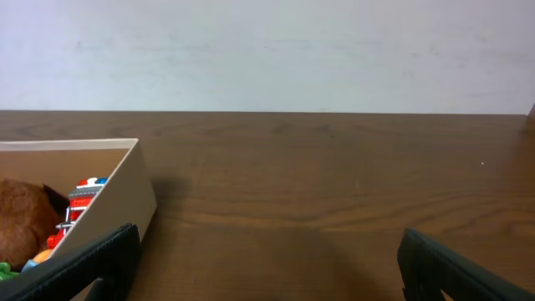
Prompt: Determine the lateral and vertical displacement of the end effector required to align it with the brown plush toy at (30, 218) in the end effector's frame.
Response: 22.3 cm to the left, 9.4 cm down

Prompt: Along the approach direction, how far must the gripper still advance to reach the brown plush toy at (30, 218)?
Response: 13.1 cm

